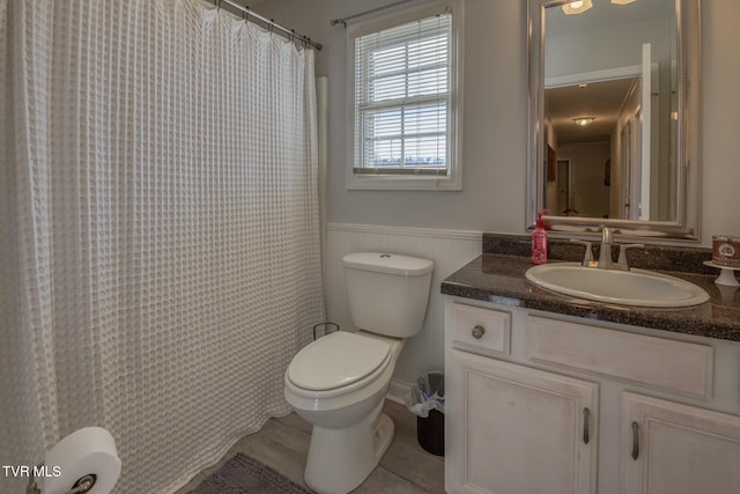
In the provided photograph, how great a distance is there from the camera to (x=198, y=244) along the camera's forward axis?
5.04 ft

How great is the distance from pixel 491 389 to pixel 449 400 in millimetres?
172

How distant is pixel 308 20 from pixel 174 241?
1563mm

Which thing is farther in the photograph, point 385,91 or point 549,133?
point 385,91

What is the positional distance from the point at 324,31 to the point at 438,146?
0.99 meters

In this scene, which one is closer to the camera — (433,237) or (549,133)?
(549,133)

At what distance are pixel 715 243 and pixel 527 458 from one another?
92cm

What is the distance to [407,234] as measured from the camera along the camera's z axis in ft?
6.45

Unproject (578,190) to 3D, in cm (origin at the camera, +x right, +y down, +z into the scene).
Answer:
(87, -24, 157)

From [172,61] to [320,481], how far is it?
168 centimetres

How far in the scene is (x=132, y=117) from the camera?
1285 mm

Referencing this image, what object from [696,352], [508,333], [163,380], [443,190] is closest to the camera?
[696,352]

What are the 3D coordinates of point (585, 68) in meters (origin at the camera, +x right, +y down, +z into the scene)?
(0.87, -0.72, 1.52)

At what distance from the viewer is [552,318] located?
111cm

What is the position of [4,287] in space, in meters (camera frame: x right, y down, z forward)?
(-1.01, 0.11, 1.04)

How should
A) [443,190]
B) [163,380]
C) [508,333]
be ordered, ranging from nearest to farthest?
[508,333] < [163,380] < [443,190]

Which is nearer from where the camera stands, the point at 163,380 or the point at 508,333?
the point at 508,333

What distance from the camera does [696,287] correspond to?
3.73ft

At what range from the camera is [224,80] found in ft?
5.28

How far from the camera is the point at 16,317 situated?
106 centimetres

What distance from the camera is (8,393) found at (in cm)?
108

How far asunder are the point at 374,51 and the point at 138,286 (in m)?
1.61

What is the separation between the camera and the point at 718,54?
1308 millimetres
